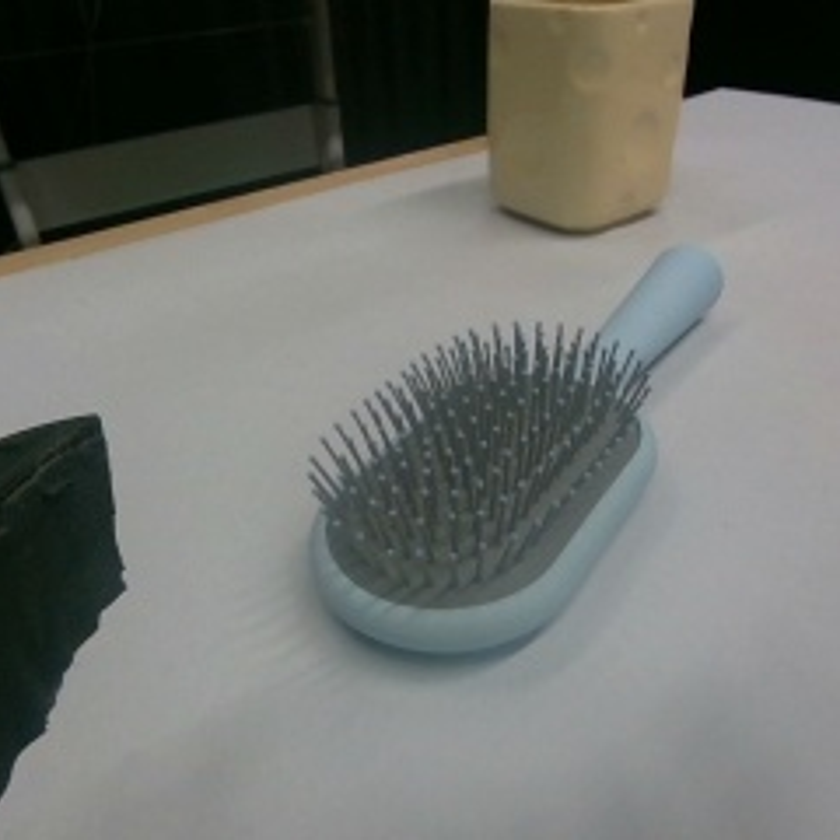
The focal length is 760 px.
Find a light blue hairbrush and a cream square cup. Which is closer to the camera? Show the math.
Light blue hairbrush: at (484, 467), depth ≈ 19.1 cm
Cream square cup: at (589, 57), depth ≈ 35.8 cm
Comparison: 19.1 < 35.8
Answer: light blue hairbrush
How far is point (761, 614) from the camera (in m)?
0.19
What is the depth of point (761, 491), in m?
0.23
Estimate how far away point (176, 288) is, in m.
0.38
